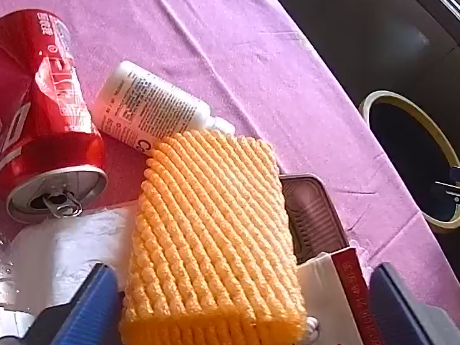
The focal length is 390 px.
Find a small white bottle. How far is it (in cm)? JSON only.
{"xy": [146, 106], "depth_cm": 21.4}
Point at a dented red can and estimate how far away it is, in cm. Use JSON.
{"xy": [34, 112], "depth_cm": 15.3}
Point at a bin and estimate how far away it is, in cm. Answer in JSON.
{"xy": [377, 103], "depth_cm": 54.1}
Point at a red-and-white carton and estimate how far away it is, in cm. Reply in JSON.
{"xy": [346, 324], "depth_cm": 12.8}
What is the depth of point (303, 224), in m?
0.265
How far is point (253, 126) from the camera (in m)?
0.307
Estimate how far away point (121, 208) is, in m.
0.192
